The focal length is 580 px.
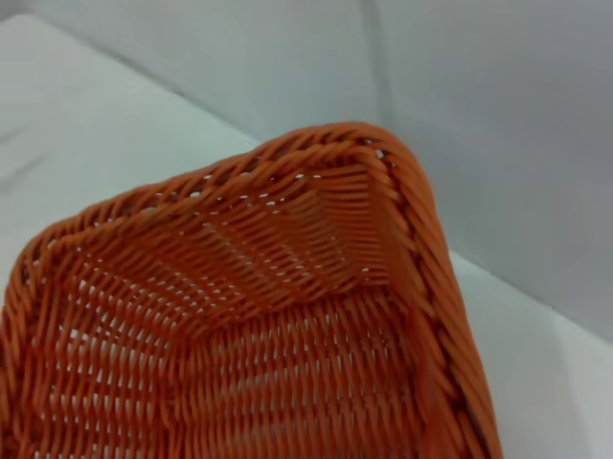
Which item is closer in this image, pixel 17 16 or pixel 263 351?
pixel 263 351

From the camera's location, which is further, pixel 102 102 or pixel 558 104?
pixel 102 102

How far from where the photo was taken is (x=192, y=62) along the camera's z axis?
0.45m

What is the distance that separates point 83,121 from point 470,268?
0.37m

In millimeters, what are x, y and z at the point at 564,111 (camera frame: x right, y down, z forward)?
(96, -46, 223)

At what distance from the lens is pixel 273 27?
0.33 m

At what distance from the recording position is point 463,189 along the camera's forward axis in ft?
1.01

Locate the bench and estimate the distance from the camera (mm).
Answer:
(87, 115), 534 mm

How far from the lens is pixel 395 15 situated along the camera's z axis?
252 mm

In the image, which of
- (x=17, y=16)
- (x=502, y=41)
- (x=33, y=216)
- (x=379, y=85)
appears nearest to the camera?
(x=502, y=41)

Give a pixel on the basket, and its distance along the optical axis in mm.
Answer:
(288, 316), 343 mm

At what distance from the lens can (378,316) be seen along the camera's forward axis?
12.87 inches

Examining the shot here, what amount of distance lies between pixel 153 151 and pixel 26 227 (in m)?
0.11

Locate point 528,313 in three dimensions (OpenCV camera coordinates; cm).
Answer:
(12.3, 4.7, 33.3)

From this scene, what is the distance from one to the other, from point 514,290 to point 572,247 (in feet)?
0.23

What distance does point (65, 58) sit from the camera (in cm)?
60.2

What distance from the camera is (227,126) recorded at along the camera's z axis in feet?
1.60

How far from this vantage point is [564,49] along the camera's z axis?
20.3cm

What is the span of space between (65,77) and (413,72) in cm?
43.2
